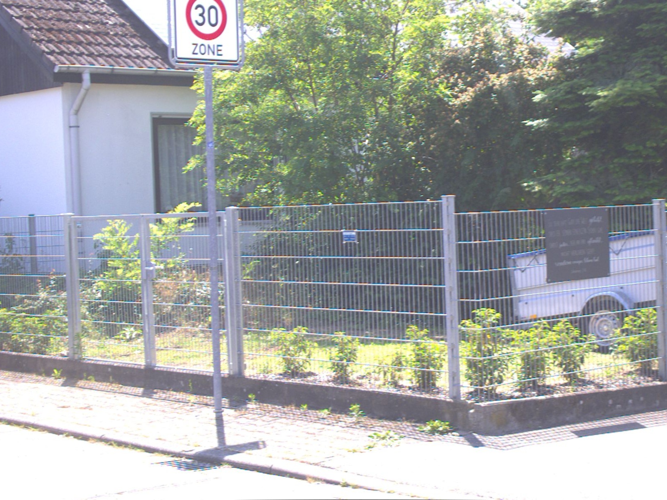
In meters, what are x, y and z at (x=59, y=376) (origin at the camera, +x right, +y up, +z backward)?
(-2.72, -1.25, -14.20)

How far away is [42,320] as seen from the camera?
15.1m

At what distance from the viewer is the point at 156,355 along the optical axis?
14.8m

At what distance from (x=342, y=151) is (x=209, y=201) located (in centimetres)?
418

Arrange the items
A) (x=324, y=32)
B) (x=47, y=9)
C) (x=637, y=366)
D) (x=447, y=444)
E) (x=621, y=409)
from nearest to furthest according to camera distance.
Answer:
(x=447, y=444) < (x=621, y=409) < (x=637, y=366) < (x=324, y=32) < (x=47, y=9)

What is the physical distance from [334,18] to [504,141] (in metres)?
2.90

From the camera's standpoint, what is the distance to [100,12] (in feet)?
68.1

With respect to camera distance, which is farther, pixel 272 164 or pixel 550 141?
pixel 272 164

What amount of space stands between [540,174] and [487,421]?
8.19 m

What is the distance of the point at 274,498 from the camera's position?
8.30 m

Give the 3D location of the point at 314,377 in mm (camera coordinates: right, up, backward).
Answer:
(-158, -1046, -11781)

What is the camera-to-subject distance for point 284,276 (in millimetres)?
19286

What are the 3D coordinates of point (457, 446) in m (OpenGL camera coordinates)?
(0.83, -1.31, -9.55)

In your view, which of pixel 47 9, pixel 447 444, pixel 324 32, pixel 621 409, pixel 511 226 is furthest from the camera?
pixel 47 9

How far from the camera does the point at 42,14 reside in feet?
65.4

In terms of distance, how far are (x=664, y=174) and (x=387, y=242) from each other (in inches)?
145

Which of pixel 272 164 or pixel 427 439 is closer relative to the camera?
pixel 427 439

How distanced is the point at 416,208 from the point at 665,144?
354 cm

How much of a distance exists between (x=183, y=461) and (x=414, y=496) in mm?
2253

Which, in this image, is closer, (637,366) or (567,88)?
(637,366)

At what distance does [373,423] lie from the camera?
10.5 meters

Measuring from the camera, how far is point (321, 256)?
1925 centimetres

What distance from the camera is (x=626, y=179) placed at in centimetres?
1615
